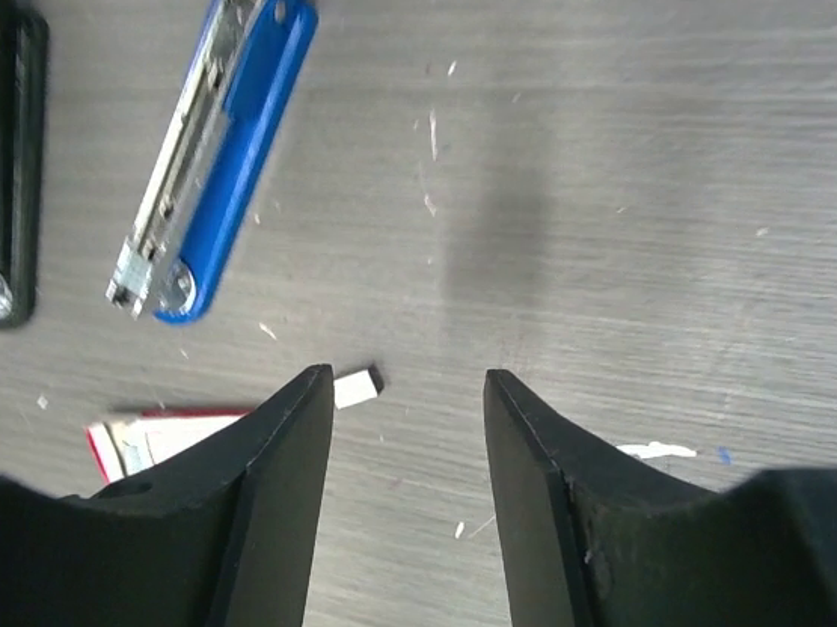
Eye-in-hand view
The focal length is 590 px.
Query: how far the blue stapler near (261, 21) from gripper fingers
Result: about 14.3 cm
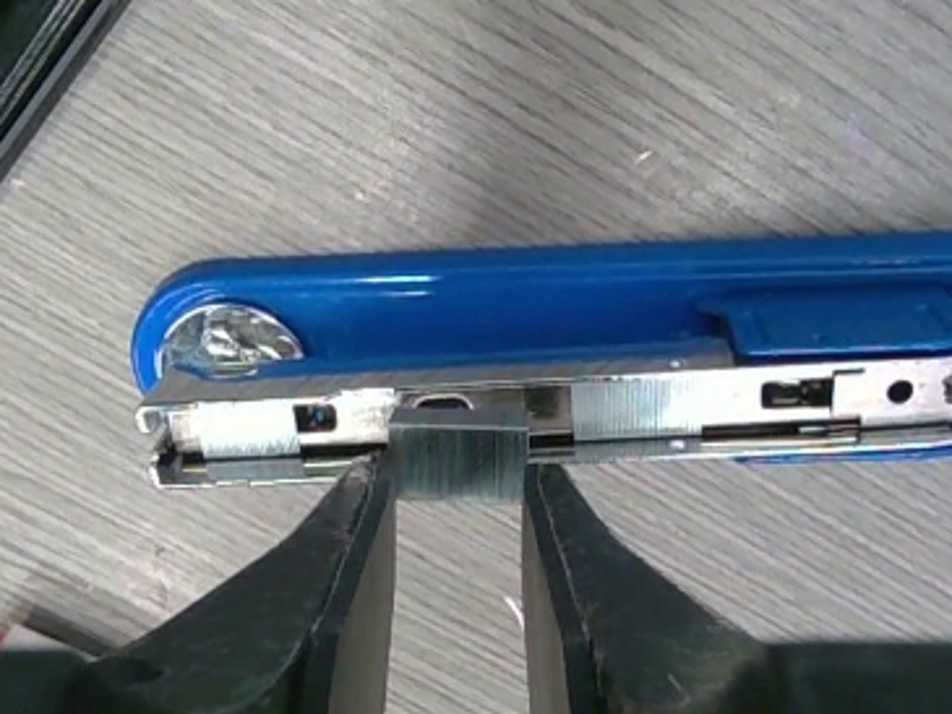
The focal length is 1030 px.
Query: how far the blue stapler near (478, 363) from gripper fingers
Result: about 2.7 cm
